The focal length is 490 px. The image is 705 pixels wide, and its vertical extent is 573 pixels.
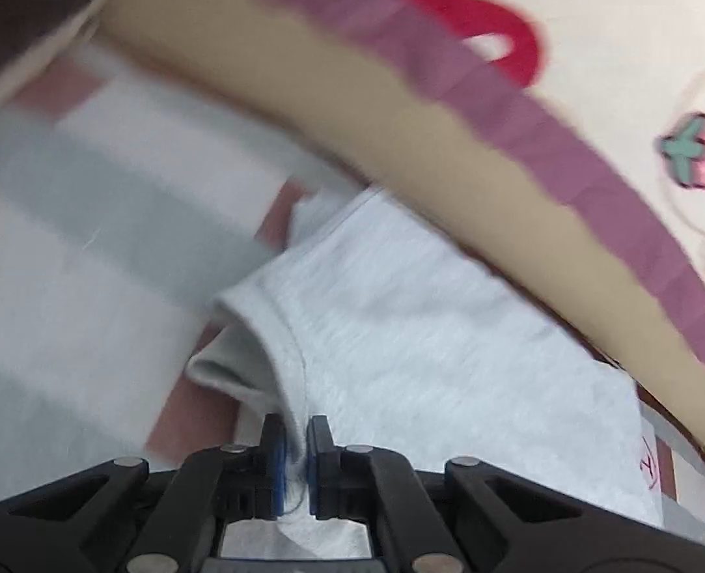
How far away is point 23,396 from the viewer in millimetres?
139

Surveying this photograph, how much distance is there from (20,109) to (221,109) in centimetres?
13.0

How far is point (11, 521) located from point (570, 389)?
1.160 ft

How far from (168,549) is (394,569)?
0.033m

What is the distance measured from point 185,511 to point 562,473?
0.887 feet

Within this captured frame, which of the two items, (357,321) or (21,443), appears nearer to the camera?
(21,443)

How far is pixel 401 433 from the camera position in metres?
0.230

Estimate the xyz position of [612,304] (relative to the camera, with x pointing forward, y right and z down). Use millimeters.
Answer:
(437, 260, 12)

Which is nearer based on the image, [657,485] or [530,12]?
[530,12]

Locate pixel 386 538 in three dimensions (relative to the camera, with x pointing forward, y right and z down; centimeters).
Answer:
(7.0, 0.6, 3.9)

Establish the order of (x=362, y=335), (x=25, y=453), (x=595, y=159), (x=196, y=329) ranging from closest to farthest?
(x=25, y=453)
(x=196, y=329)
(x=362, y=335)
(x=595, y=159)

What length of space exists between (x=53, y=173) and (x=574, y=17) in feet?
1.087

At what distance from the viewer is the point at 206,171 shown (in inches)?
9.95

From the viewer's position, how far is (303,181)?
0.970 ft

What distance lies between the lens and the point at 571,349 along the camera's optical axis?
0.361 meters

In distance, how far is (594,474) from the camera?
289mm

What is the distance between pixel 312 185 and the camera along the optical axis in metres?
0.298

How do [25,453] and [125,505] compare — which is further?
[25,453]

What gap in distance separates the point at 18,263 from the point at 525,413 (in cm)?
28.8

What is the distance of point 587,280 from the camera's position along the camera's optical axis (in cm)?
42.5

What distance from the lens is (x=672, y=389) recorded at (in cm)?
49.1

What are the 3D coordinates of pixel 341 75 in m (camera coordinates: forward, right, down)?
(0.337, -0.004, -0.156)

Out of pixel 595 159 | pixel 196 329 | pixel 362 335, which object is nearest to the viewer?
pixel 196 329
